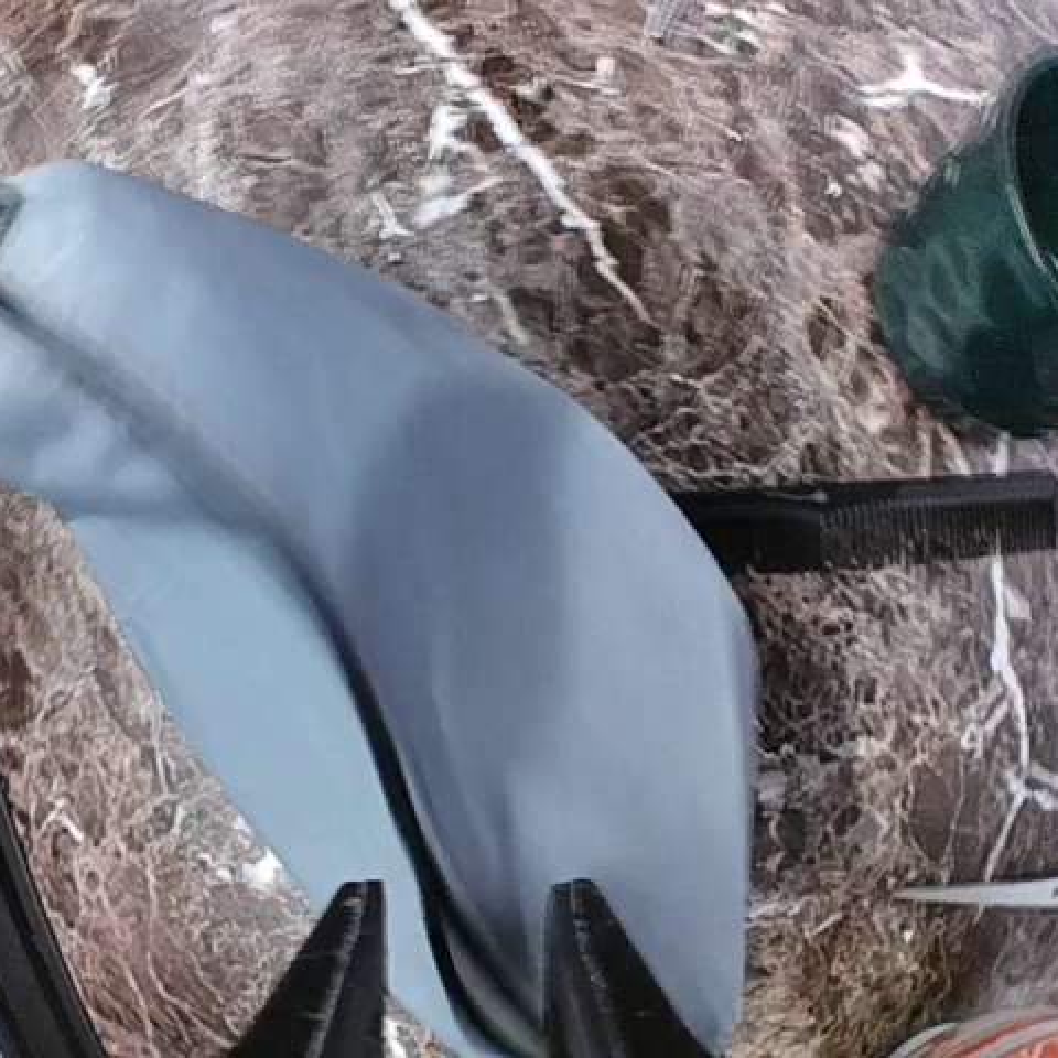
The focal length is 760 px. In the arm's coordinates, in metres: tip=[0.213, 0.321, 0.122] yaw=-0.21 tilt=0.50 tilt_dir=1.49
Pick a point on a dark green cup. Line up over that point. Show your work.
Dark green cup: at (1030, 285)
Going straight down, the gripper lands at: (498, 739)
Gap right in the picture ≈ 0.112 m
Gap up in the picture ≈ 0.102 m
Picture right, in the arm's axes = (cos(yaw), sin(yaw)) = (cos(-0.21), sin(-0.21)) = (0.978, -0.208)
Picture up, in the arm's axes = (-sin(yaw), cos(yaw)) = (0.208, 0.978)
Move = gap right × picture right + gap up × picture up = 0.112 × (0.978, -0.208) + 0.102 × (0.208, 0.978) = (0.131, 0.076) m
Target = tip + move = (0.213, 0.321) + (0.131, 0.076) = (0.344, 0.397) m
Distance to move = √(0.131² + 0.076²) = 0.151 m
Lined up already (within 0.02 m)? 0.151 ≥ 0.02, so no
